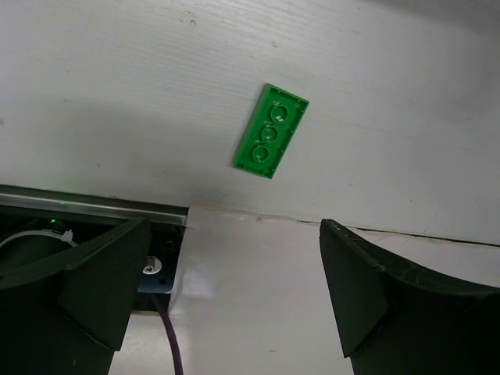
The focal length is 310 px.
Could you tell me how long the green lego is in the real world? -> roughly 0.063 m
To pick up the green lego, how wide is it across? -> roughly 0.034 m
